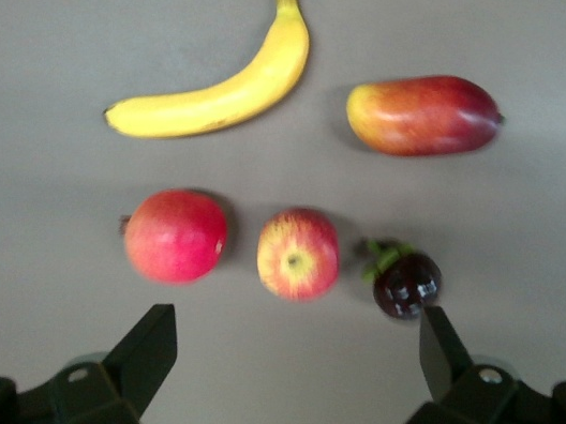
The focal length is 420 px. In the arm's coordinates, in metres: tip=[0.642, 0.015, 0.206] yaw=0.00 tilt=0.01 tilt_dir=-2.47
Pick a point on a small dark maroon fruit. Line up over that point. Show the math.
Small dark maroon fruit: at (404, 274)
Spot straight below the gripper: (312, 232)
Offset right in the image ~ 0.073 m
Offset up in the image ~ -0.040 m
Image right, in the arm's axes = (cos(yaw), sin(yaw)) = (cos(0.00), sin(0.00)) = (1.000, 0.000)
Image up, in the arm's axes = (-sin(yaw), cos(yaw)) = (0.000, 1.000)
Move = offset right * image right + offset up * image up = 0.073 * (1.000, 0.000) + (-0.040) * (0.000, 1.000) = (0.073, -0.040) m
Target = tip + move = (0.642, 0.015) + (0.073, -0.040) = (0.715, -0.025) m
Length of the move = sqrt(0.073**2 + (-0.040)**2) = 0.083 m
Lined up to begin with (within 0.02 m)? 0.083 >= 0.02, so no
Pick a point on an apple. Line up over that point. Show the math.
Apple: at (297, 257)
Spot straight below the gripper: (312, 232)
Offset right in the image ~ -0.013 m
Offset up in the image ~ -0.019 m
Image right, in the arm's axes = (cos(yaw), sin(yaw)) = (cos(0.00), sin(0.00)) = (1.000, 0.000)
Image up, in the arm's axes = (-sin(yaw), cos(yaw)) = (0.000, 1.000)
Move = offset right * image right + offset up * image up = -0.013 * (1.000, 0.000) + (-0.019) * (0.000, 1.000) = (-0.013, -0.019) m
Target = tip + move = (0.642, 0.015) + (-0.013, -0.019) = (0.629, -0.004) m
Length of the move = sqrt((-0.013)**2 + (-0.019)**2) = 0.023 m
Lined up to begin with (within 0.02 m)? 0.023 >= 0.02, so no
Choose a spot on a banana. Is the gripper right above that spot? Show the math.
Banana: at (181, 114)
Spot straight below the gripper: (312, 232)
Offset right in the image ~ -0.105 m
Offset up in the image ~ 0.094 m
Image right, in the arm's axes = (cos(yaw), sin(yaw)) = (cos(0.00), sin(0.00)) = (1.000, 0.000)
Image up, in the arm's axes = (-sin(yaw), cos(yaw)) = (0.000, 1.000)
Move = offset right * image right + offset up * image up = -0.105 * (1.000, 0.000) + 0.094 * (0.000, 1.000) = (-0.105, 0.094) m
Target = tip + move = (0.642, 0.015) + (-0.105, 0.094) = (0.537, 0.109) m
Length of the move = sqrt((-0.105)**2 + 0.094**2) = 0.141 m
Lined up (within 0.02 m)? 0.141 >= 0.02, so no
